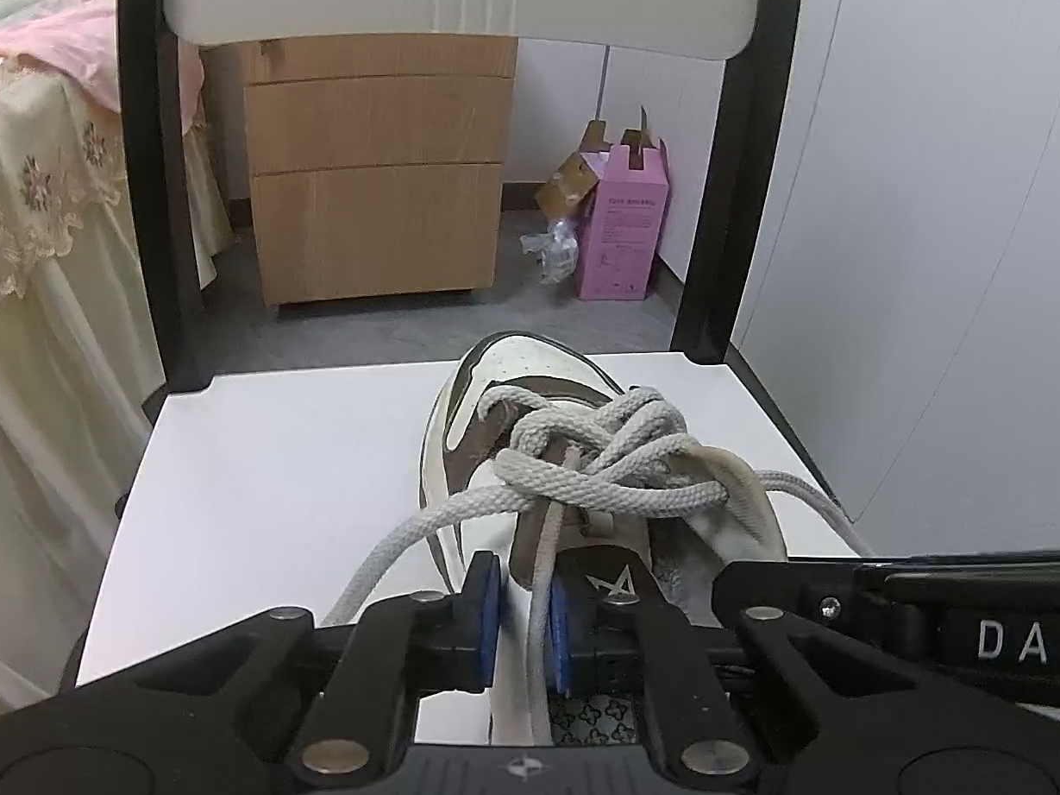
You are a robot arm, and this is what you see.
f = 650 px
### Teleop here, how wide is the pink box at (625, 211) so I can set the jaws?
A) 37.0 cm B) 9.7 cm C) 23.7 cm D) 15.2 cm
D

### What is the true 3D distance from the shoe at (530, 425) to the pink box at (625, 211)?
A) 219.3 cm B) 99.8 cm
B

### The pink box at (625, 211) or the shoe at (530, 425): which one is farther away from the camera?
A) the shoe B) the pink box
B

